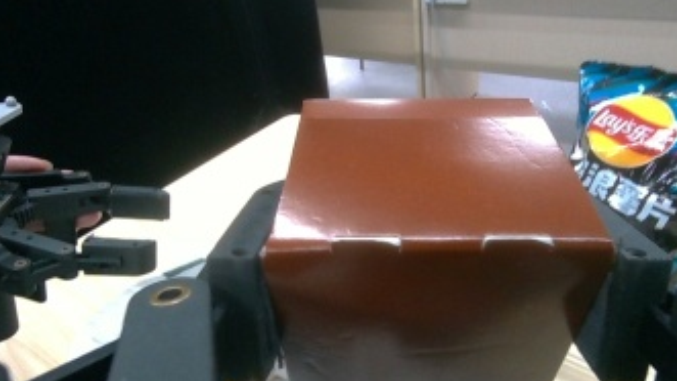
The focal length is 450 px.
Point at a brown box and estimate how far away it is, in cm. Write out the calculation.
Position in the image: (440, 250)
Opposite edges: (264, 261), (610, 261)
Size in pixels = 610 − 264 = 346 px
Actual size ≈ 5.3 cm
Depth = focal length × actual size / size in pixels = 450 × 5.3 / 346 = 6.9 cm
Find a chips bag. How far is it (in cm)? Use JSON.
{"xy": [667, 152], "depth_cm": 30.7}
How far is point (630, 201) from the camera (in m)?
0.32
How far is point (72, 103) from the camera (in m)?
1.18
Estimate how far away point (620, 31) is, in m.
1.46
